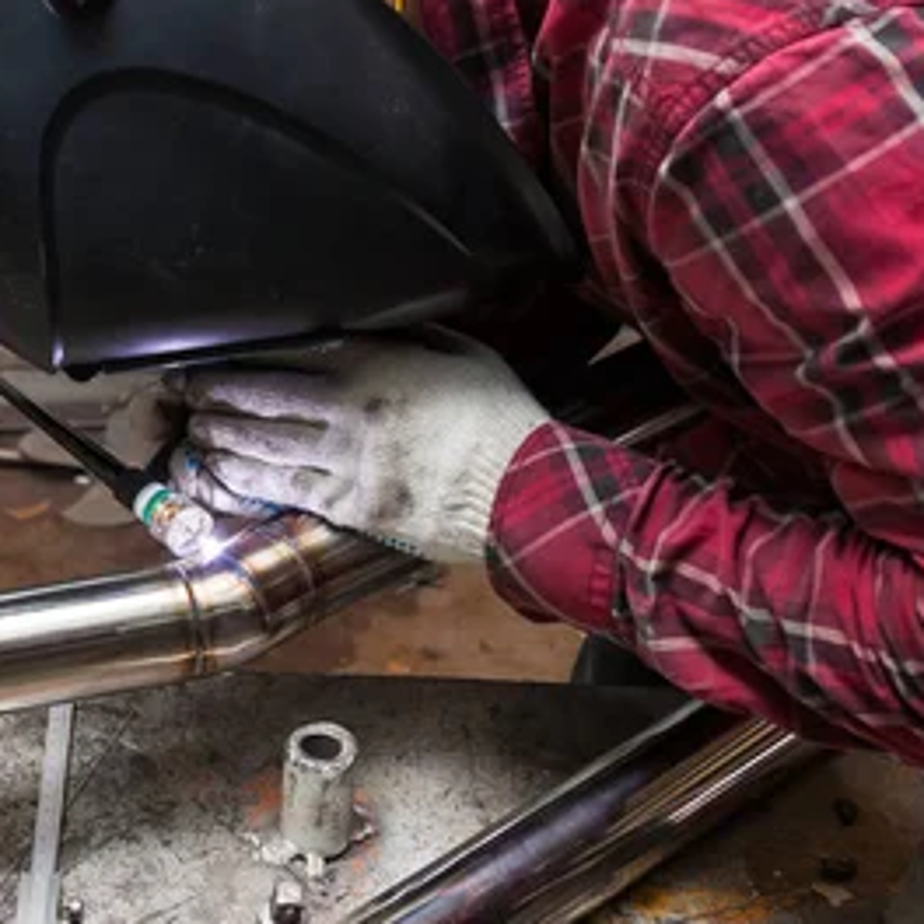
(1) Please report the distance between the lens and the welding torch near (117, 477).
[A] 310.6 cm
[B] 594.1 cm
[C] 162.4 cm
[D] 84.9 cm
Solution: D
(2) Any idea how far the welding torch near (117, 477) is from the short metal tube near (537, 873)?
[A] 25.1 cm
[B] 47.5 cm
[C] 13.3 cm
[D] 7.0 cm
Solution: A
